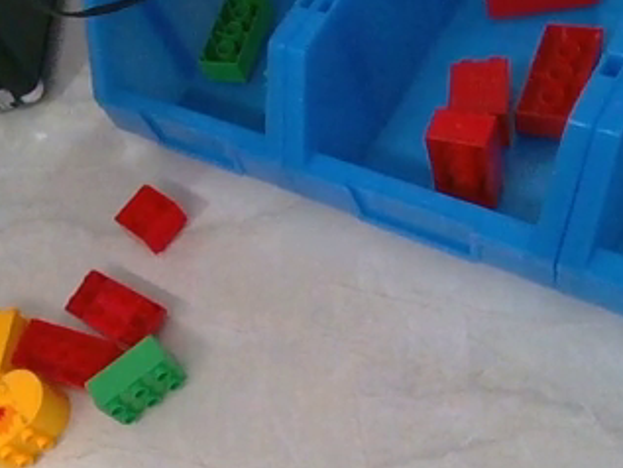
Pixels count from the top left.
- Estimate the width of the green brick located at (138,380): is it below 1 cm? Answer yes or no.
- no
- Which way must the green brick located at (138,380) move to be centred horizontally in the photo, right or left?
- right
